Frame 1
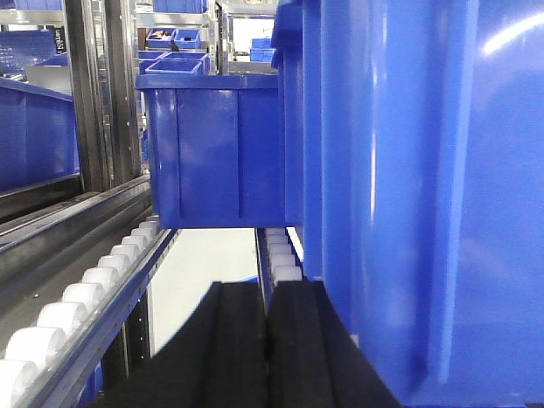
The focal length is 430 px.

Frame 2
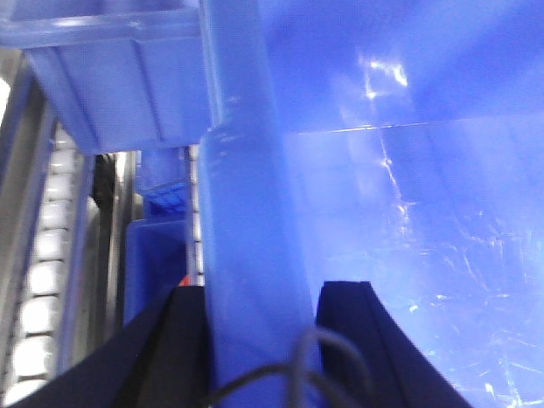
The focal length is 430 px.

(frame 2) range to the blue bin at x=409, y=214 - 302 millimeters
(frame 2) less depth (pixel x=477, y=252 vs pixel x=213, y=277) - pixel x=213, y=277
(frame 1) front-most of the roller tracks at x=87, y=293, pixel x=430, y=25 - pixel x=430, y=25
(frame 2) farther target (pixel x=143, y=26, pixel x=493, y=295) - pixel x=143, y=26
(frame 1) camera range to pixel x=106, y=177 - 841 millimeters
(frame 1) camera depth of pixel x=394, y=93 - 145 millimeters
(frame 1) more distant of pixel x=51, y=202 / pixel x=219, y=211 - pixel x=51, y=202
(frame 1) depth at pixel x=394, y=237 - 158 millimeters
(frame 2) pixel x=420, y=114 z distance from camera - 321 millimeters
